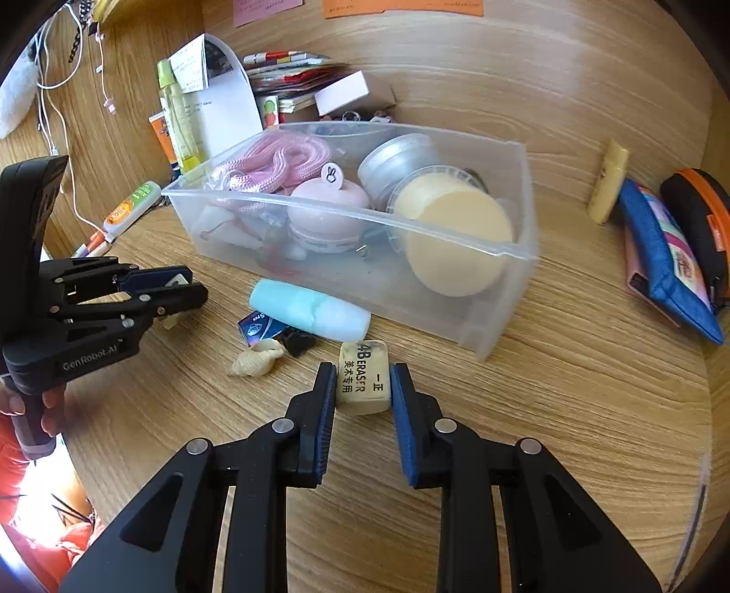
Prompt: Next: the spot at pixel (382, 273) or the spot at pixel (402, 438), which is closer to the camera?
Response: The spot at pixel (402, 438)

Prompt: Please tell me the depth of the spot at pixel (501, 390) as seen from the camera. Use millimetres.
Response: 134 mm

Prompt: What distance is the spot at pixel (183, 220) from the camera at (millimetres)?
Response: 196 mm

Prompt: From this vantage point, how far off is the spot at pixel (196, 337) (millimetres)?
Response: 170 mm

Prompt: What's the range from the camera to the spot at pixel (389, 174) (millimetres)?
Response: 172 mm

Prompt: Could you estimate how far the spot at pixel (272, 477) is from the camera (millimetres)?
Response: 56 mm

